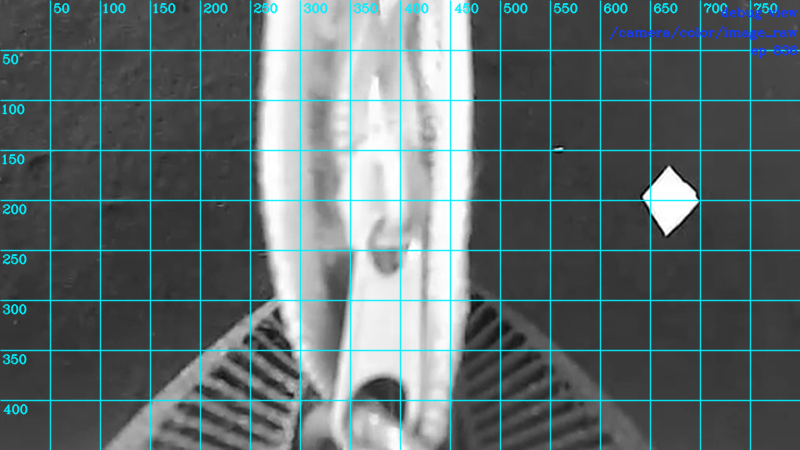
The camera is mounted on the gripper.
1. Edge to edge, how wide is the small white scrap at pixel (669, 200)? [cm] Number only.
2.4
